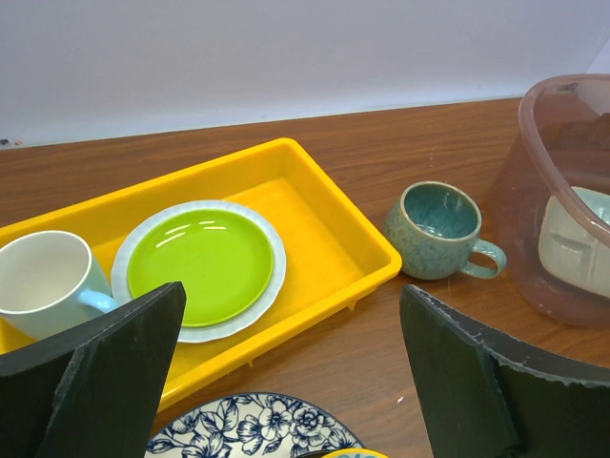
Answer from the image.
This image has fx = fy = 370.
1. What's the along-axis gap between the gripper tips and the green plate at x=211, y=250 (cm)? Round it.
19 cm
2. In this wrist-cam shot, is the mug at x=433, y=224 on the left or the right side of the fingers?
right
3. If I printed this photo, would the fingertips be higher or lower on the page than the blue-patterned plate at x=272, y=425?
higher
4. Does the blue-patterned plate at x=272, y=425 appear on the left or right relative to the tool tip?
left
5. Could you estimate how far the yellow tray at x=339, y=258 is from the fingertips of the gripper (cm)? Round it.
32 cm
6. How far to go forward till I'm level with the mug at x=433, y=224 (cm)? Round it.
25 cm
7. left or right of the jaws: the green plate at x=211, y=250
left
